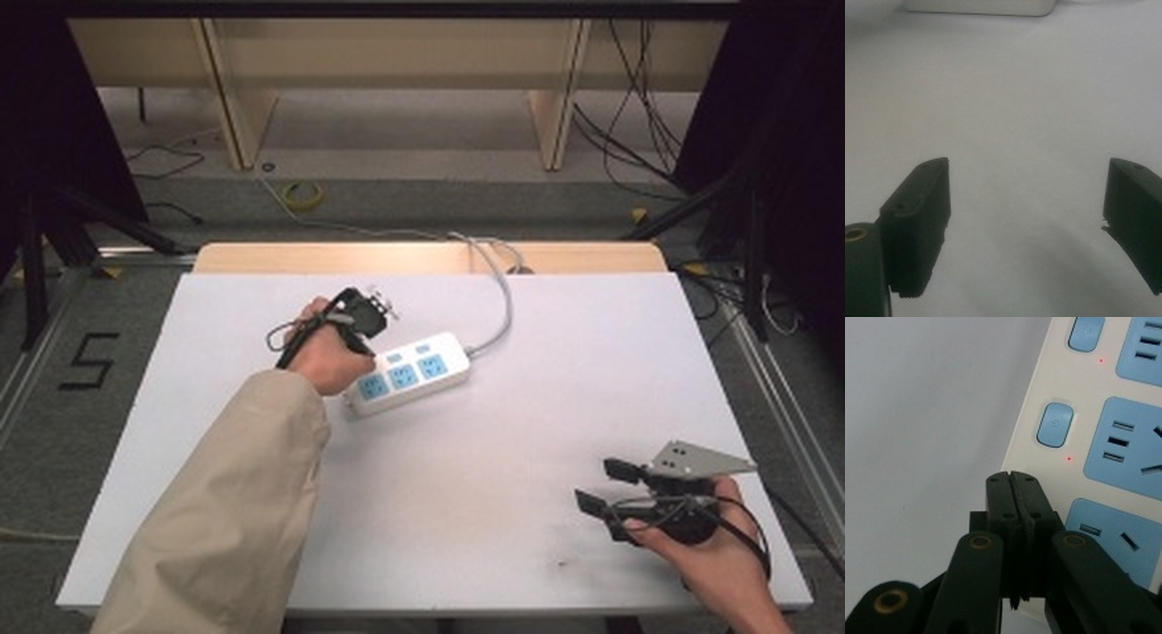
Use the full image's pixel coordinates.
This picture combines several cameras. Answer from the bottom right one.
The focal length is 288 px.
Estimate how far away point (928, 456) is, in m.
0.162
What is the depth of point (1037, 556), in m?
0.077
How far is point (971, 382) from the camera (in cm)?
16.1
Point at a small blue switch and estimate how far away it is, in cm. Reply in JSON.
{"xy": [1054, 424], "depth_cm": 11.7}
